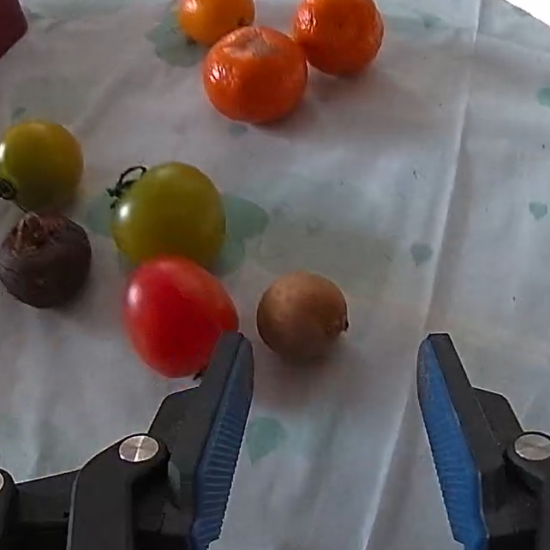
**Which half of the photo could be discarded by mistake without losing the dark brown fruit @ (x=44, y=258), left or right?
(A) right
(B) left**
A

**Reading the objects left to right like words in a sentence, does the red tomato @ (x=178, y=313) come before or after the small brown fruit @ (x=301, y=313)?
(A) before
(B) after**
A

**Would shifting the small brown fruit @ (x=301, y=313) to the left, in the camera's view, reduce its clearance from the dark brown fruit @ (x=44, y=258)?
(A) yes
(B) no**
A

